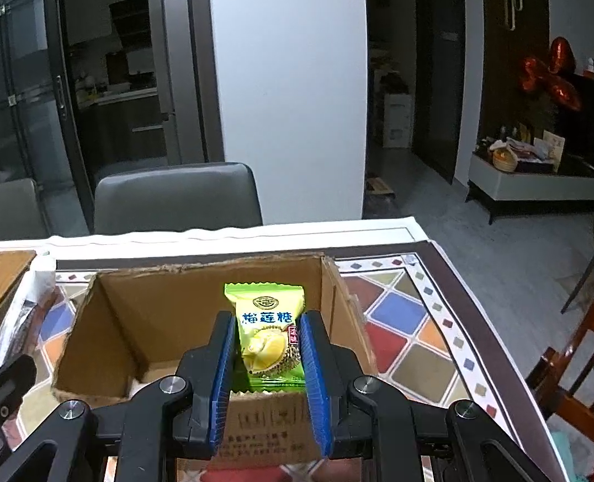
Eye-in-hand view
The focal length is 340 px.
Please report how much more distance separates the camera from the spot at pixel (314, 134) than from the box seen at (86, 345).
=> 3.6 feet
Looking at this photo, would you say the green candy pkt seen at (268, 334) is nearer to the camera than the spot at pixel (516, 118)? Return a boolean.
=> True
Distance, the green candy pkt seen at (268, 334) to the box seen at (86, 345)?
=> 0.7 feet
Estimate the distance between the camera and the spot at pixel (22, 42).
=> 3.3 feet
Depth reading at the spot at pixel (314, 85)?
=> 4.0 feet
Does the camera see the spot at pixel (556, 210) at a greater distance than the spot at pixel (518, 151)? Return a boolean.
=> True
